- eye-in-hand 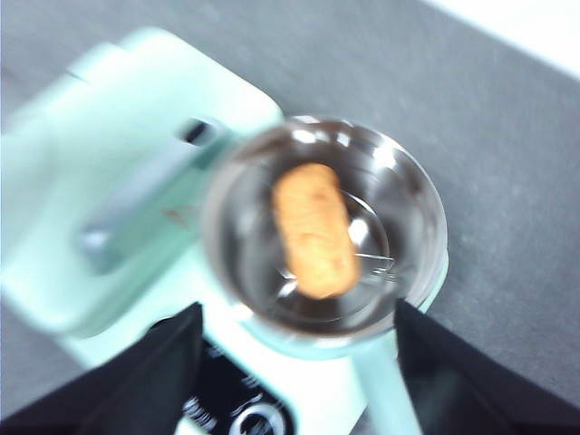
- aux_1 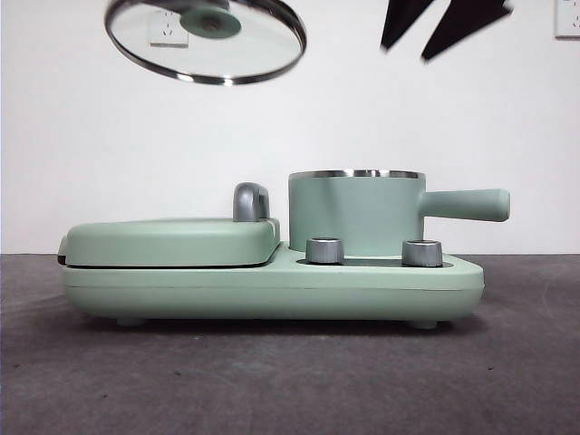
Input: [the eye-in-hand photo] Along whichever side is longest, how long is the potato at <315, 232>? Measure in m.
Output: 0.090 m.
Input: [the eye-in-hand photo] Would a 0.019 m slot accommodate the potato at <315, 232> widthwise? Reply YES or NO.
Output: NO.
